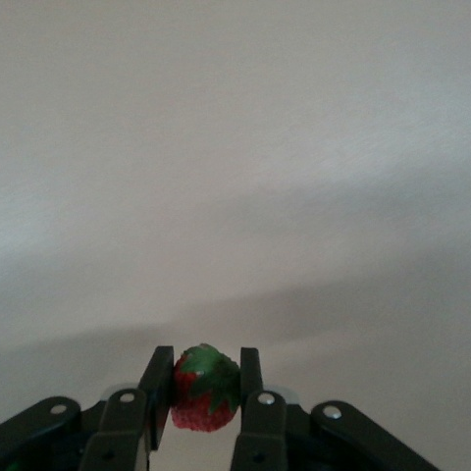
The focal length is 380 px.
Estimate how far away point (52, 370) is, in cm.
24.4
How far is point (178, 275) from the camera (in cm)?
25.0
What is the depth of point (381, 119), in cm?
26.0
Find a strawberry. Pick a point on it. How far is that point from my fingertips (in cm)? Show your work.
Where the fingertips would meet: pixel (205, 383), depth ≈ 16.4 cm
Strawberry: pixel (203, 400), depth ≈ 14.6 cm
Ahead = object depth - fingertip depth = 14.6 - 16.4 = -1.8 cm
Right of the fingertips ≈ 0.0 cm
Down from the fingertips ≈ 0.0 cm
Distance = √(ahead² + right² + down²) = √((-1.8)² + 0.0² + 0.0²) = 1.8 cm
